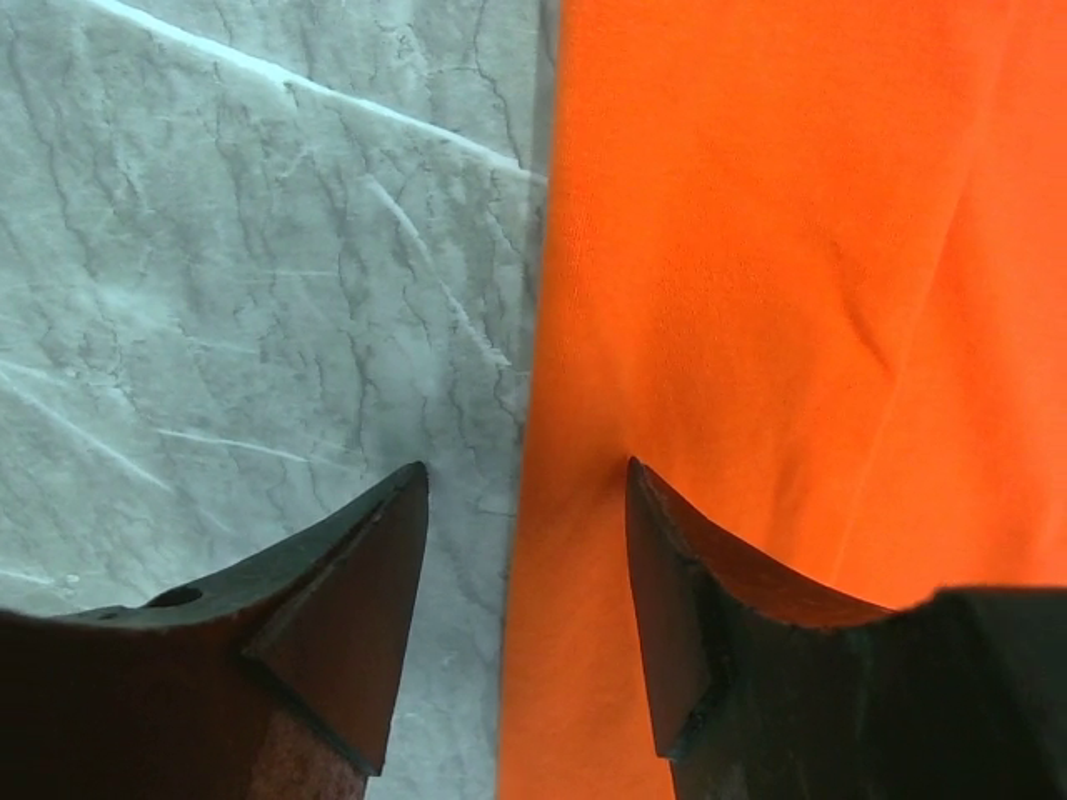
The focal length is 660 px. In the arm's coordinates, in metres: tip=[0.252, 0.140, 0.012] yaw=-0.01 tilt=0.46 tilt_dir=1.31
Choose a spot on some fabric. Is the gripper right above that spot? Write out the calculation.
Fabric: pixel (806, 287)
Going straight down, the gripper lands at: (522, 469)
Error right in the picture: about 0.062 m
Error up in the picture: about 0.042 m
Picture right, in the arm's axes = (cos(yaw), sin(yaw)) = (cos(-0.01), sin(-0.01)) = (1.000, -0.010)
Picture up, in the arm's axes = (-sin(yaw), cos(yaw)) = (0.010, 1.000)
Move = error right * picture right + error up * picture up = 0.062 * (1.000, -0.010) + 0.042 * (0.010, 1.000) = (0.062, 0.041) m
New position = tip + move = (0.252, 0.140) + (0.062, 0.041) = (0.314, 0.181) m
Distance to move = sqrt(0.062^2 + 0.041^2) = 0.074 m
Lined up (within 0.02 m)? 0.074 >= 0.02, so no
